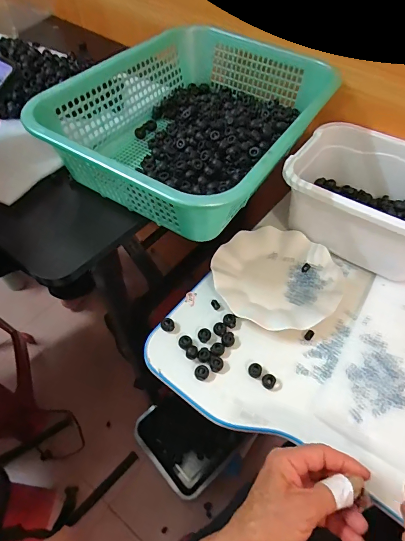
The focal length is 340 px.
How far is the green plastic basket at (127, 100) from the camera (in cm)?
48.5
